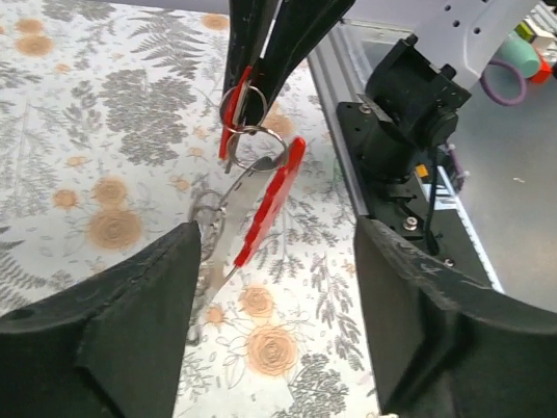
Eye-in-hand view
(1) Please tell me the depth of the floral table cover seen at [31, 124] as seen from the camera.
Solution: around 17.8 inches
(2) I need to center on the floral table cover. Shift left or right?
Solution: left
